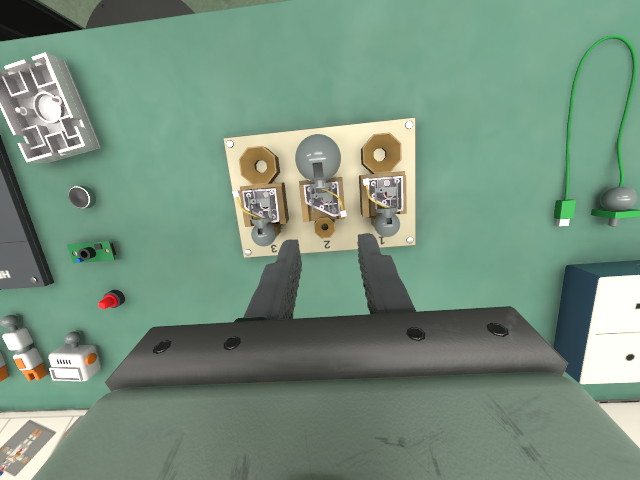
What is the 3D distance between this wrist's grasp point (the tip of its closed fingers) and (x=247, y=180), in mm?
140

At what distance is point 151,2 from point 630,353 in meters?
1.240

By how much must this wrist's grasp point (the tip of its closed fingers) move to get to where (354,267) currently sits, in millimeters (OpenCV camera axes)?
(36, 27, 139)

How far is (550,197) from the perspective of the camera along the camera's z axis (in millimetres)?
273

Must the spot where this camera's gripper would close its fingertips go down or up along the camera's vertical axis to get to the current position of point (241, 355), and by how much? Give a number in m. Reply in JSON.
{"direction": "down", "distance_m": 0.024}

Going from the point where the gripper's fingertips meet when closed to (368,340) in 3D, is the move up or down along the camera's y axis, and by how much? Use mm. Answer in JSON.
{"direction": "down", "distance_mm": 20}

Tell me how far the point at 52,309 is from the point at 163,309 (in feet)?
0.507

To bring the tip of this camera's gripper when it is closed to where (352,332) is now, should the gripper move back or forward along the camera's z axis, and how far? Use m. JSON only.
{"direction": "back", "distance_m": 0.094}

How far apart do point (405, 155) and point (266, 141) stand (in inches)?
5.74

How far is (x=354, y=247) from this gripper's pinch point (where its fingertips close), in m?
0.128

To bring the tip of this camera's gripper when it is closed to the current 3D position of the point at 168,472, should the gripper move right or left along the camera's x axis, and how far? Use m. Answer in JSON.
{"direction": "left", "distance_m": 0.033}

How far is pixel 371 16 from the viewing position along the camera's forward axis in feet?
0.790

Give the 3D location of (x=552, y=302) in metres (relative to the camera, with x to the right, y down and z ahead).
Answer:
(0.279, 0.075, 0.301)

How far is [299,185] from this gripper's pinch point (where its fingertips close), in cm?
11.2

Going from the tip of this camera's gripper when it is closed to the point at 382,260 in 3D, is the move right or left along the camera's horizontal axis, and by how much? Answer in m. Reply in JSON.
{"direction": "right", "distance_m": 0.025}

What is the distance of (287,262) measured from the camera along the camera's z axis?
0.135m

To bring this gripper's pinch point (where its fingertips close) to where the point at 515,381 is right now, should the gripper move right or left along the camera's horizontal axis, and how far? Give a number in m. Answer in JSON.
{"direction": "right", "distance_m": 0.035}

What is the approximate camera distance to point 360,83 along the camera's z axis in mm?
255

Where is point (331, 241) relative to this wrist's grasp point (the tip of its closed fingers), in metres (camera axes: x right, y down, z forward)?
(0.007, -0.005, 0.123)

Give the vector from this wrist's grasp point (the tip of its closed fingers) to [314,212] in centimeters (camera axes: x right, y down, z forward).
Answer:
(-1.2, -3.5, 9.8)
